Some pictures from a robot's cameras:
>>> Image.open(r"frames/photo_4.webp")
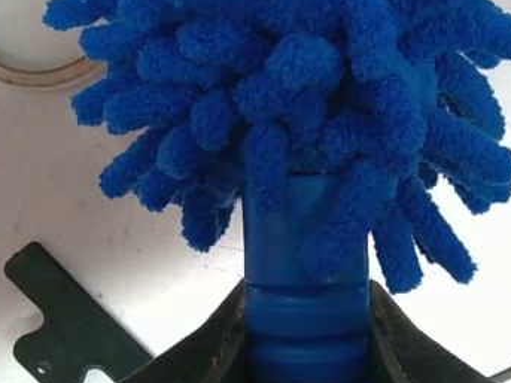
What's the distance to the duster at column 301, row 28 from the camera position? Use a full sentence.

In this image, the depth of the duster at column 301, row 28 is roughly 99mm.

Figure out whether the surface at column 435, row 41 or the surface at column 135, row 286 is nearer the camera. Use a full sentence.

Between the surface at column 135, row 286 and the surface at column 435, row 41, the one closer to the camera is the surface at column 435, row 41.

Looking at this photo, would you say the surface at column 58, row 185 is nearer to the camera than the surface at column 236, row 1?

No

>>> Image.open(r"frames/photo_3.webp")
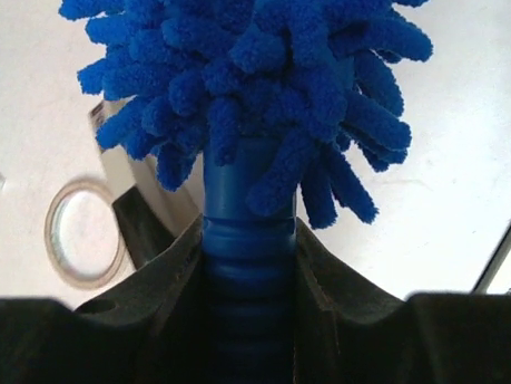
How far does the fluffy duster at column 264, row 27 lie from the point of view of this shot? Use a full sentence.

Seen from the camera, the fluffy duster at column 264, row 27 lies at a depth of 94mm.

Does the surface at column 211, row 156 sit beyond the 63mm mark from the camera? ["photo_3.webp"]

Yes

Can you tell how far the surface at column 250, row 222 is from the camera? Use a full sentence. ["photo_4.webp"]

The camera is separated from the surface at column 250, row 222 by 111mm.

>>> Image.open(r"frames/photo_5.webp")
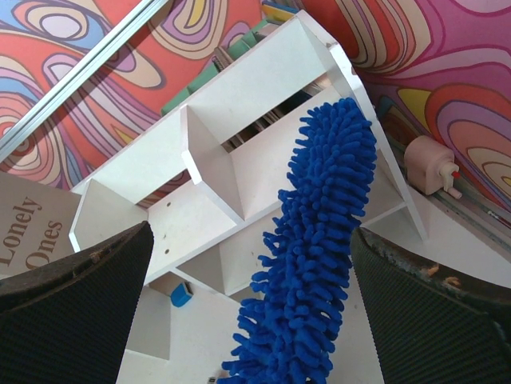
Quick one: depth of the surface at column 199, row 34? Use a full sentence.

The surface at column 199, row 34 appears at a camera distance of 676mm.

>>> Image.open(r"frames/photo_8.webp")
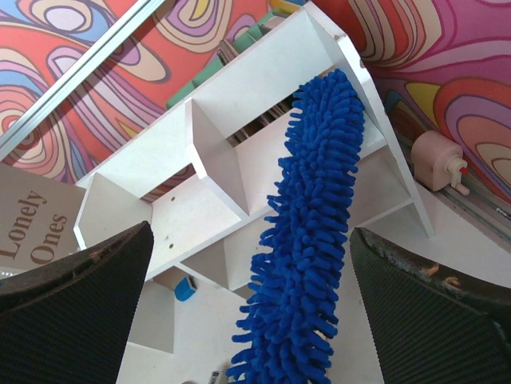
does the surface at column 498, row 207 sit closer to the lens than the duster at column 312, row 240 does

No

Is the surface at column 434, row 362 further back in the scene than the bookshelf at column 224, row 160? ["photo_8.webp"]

No

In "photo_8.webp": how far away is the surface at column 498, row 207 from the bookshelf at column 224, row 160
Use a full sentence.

Measured point to point, the bookshelf at column 224, row 160 and the surface at column 498, row 207 are 451mm apart.

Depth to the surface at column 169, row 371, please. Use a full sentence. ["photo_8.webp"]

The range from the camera to the surface at column 169, row 371 is 652mm.

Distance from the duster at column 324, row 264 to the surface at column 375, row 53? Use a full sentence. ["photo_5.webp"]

A string stretched from the surface at column 375, row 53 to the duster at column 324, row 264 would measure 383mm.

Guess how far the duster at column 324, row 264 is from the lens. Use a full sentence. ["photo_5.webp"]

The distance from the camera to the duster at column 324, row 264 comes out to 269mm.

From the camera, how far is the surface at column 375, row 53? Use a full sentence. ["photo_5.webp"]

Judging by eye, the surface at column 375, row 53 is 494mm from the camera.

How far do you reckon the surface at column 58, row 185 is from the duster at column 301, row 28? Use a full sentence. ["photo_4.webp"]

As the crow flies, the surface at column 58, row 185 to the duster at column 301, row 28 is 234mm.

